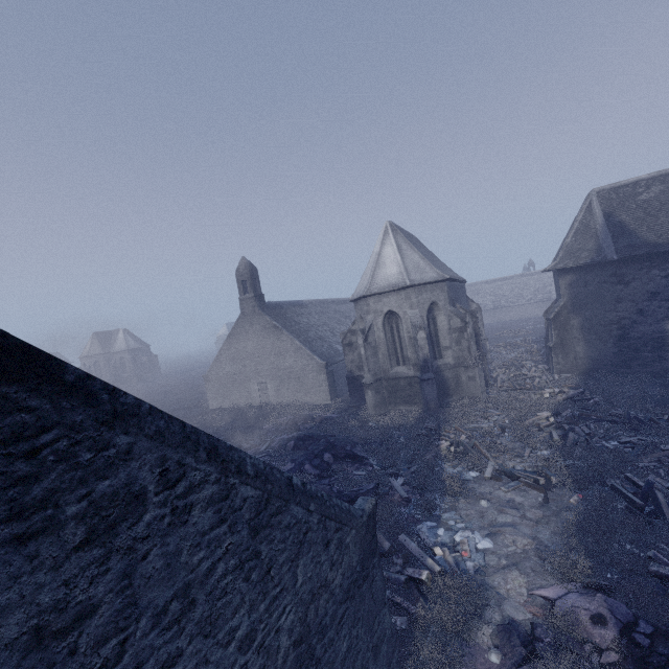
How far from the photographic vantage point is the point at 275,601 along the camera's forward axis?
11.6 ft

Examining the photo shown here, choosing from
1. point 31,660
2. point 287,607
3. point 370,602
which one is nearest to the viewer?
point 31,660

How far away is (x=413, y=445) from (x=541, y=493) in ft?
17.1

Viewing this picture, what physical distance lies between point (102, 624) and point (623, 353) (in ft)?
82.7

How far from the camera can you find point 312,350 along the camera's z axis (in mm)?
27719

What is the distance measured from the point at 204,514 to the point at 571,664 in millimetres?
6689

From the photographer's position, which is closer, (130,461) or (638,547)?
(130,461)

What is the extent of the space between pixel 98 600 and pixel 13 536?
739mm

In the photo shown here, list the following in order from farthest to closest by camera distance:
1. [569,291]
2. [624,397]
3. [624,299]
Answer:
1. [569,291]
2. [624,299]
3. [624,397]

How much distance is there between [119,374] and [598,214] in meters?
77.9

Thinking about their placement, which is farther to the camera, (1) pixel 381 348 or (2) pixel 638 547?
(1) pixel 381 348

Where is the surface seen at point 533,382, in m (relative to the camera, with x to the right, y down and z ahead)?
(12.55, 3.00, 21.08)

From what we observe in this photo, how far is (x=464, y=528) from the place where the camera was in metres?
9.45

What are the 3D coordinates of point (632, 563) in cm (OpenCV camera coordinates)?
(634, 488, 711)

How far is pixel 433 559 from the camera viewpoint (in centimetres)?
834

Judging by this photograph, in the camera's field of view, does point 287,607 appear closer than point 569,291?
Yes

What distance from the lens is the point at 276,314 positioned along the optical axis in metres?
30.3

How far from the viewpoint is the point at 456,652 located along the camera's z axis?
19.7 ft

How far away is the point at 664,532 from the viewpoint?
770cm

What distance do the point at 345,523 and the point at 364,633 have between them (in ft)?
5.52

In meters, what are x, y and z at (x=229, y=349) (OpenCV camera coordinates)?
(-9.66, 1.39, 30.75)

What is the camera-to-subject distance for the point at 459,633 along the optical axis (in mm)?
6258

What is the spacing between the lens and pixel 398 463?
44.8 feet
